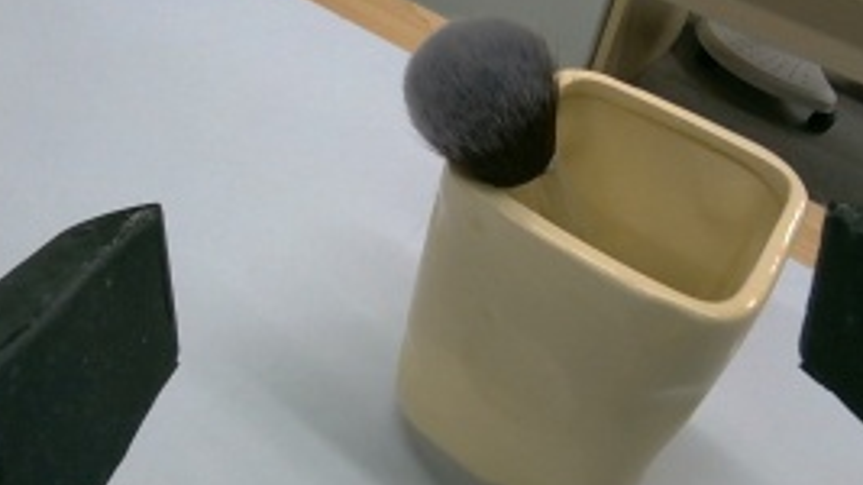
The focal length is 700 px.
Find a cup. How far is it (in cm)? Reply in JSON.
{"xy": [586, 334], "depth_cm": 16.4}
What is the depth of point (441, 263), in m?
0.19
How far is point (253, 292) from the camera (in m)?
0.28
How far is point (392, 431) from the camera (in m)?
0.24
